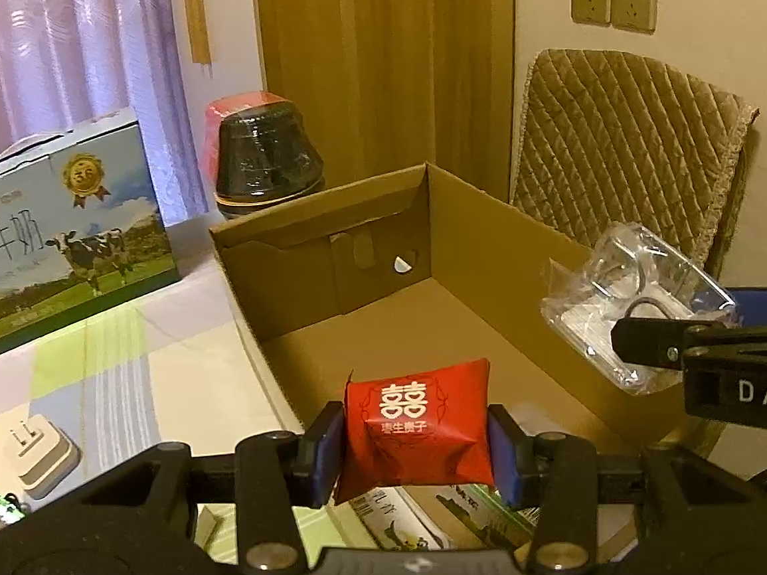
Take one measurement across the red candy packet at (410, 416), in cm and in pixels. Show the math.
True span ≈ 3.3 cm
Opposite edges: (406, 375), (418, 484)
Span in the image = √((418 - 406)² + (484 - 375)²) = 110 px
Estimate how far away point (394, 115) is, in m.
0.80
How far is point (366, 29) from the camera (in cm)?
69.0
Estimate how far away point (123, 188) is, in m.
0.45
